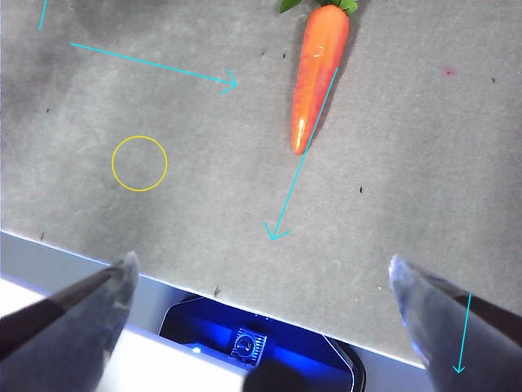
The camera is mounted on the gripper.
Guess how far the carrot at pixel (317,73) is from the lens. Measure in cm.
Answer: 33.7
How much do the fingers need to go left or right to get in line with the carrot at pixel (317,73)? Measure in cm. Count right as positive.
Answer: 4.7
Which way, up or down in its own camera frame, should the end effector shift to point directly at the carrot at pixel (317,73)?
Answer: up
